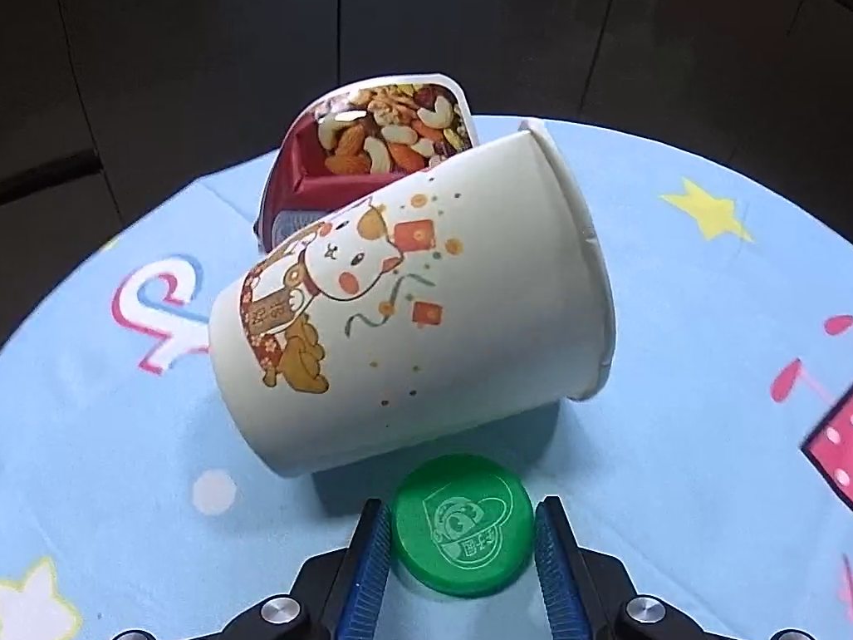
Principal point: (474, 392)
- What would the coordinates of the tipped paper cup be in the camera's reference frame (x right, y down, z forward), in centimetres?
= -1.0, -1.7, 9.2
